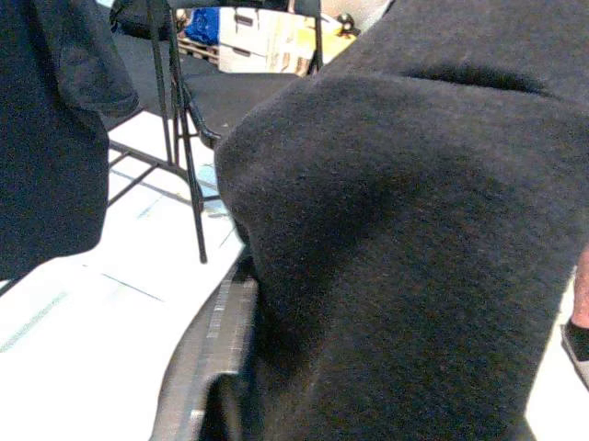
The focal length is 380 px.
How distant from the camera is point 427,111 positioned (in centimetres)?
7.1

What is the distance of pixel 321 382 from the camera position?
64 mm

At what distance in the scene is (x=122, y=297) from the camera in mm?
881

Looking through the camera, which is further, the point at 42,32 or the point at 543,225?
the point at 42,32

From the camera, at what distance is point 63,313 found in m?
0.834

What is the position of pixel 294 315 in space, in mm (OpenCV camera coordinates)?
(0, 19, 73)

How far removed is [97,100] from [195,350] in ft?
1.952

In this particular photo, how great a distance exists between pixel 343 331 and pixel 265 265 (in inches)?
0.83

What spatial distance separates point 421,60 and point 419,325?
5.8cm

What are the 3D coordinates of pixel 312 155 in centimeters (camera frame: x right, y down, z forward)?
(0.3, -1.2, 6.9)

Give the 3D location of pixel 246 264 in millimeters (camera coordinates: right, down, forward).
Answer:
(-11, 10, 83)

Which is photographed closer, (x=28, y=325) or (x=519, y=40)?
(x=519, y=40)

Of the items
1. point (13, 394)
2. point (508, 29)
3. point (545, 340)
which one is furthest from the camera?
point (13, 394)

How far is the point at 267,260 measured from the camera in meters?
0.075

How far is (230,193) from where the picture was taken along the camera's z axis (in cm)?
8.3

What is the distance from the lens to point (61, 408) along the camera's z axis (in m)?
0.710

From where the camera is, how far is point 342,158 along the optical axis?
0.065m

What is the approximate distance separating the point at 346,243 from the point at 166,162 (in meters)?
0.960

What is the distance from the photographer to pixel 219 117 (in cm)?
84.0

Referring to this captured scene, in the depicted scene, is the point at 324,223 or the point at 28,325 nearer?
the point at 324,223

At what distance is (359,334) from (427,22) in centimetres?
7.2

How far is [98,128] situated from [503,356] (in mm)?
668

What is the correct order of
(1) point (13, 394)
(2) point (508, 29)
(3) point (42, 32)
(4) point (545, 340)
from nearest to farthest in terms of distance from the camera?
(4) point (545, 340) → (2) point (508, 29) → (3) point (42, 32) → (1) point (13, 394)
